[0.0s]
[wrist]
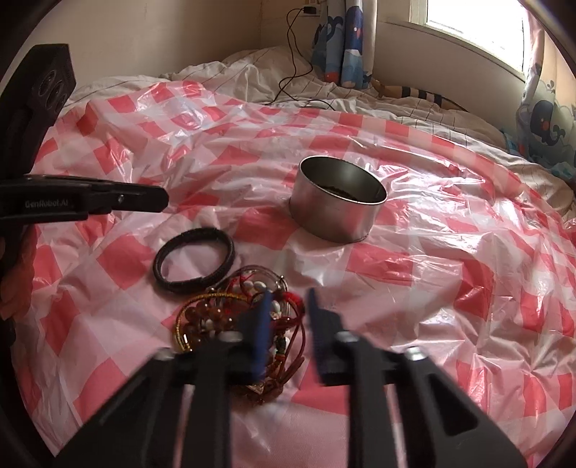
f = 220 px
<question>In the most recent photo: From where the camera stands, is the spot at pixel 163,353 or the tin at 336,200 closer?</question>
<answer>the spot at pixel 163,353</answer>
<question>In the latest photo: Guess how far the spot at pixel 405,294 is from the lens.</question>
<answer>approximately 15.3 cm</answer>
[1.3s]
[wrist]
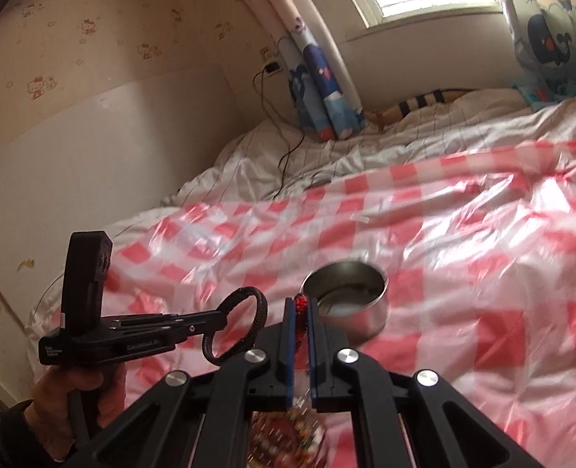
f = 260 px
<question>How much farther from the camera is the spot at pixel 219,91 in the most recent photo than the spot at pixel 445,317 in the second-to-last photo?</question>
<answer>97.6 cm</answer>
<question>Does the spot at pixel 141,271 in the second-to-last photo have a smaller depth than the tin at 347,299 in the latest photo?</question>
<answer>yes</answer>
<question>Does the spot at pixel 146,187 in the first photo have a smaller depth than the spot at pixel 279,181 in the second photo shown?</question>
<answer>yes</answer>
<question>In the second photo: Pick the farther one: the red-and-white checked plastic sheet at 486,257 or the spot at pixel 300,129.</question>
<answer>the spot at pixel 300,129</answer>
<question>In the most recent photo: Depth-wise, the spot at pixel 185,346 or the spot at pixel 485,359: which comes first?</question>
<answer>the spot at pixel 485,359</answer>
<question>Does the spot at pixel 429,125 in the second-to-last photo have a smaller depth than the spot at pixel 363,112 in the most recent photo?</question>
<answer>yes</answer>
